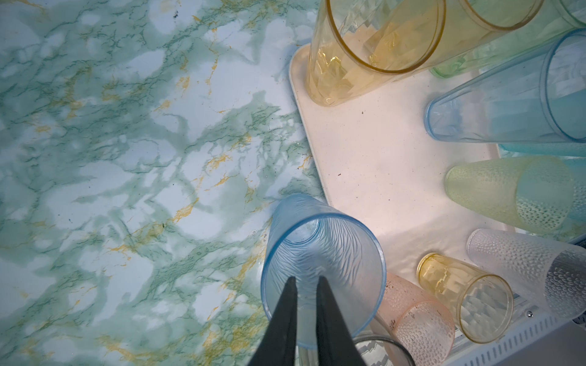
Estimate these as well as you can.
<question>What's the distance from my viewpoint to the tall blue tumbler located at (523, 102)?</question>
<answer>The depth is 17.2 centimeters.</answer>
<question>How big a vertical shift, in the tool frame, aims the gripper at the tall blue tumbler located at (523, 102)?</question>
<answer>Around 5.9 centimeters up, I think.</answer>
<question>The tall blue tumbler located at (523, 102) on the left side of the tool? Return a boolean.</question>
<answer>false</answer>
